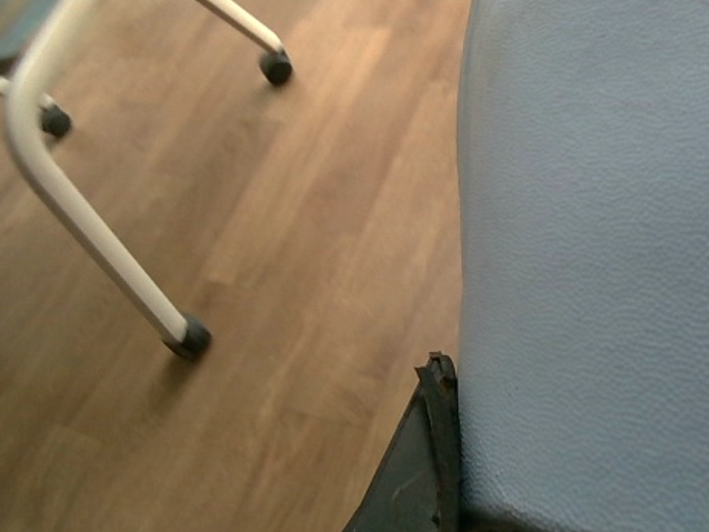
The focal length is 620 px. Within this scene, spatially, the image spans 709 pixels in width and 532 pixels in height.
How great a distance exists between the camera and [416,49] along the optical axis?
0.965 m

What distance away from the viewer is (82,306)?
93.1 centimetres

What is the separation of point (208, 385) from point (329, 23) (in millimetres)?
694

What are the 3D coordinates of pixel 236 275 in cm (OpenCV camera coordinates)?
(-15.6, 1.3, 83.8)

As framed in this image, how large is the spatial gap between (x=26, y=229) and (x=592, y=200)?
1173 mm

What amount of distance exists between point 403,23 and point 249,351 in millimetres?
613

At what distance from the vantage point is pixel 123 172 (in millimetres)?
1076

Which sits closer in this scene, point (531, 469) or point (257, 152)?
point (531, 469)

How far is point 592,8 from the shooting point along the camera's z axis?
0.233ft

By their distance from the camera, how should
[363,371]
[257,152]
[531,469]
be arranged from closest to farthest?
[531,469] → [363,371] → [257,152]

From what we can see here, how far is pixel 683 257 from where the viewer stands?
0.059 meters

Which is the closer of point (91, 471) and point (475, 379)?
point (475, 379)

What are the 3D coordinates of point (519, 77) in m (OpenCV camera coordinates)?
(0.021, -0.024, 0.076)

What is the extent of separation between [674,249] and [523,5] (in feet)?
0.131

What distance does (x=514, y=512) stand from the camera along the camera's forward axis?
65mm

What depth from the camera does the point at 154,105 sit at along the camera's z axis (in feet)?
3.858

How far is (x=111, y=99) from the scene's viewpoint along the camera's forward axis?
4.110 feet

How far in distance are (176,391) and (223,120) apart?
19.14 inches

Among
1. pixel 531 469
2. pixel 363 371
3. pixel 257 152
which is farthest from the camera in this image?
pixel 257 152

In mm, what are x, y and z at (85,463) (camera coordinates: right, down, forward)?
(-324, 238, 778)

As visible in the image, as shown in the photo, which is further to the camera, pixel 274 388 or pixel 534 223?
pixel 274 388

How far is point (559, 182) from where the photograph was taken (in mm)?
68

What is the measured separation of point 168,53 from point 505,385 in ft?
4.438
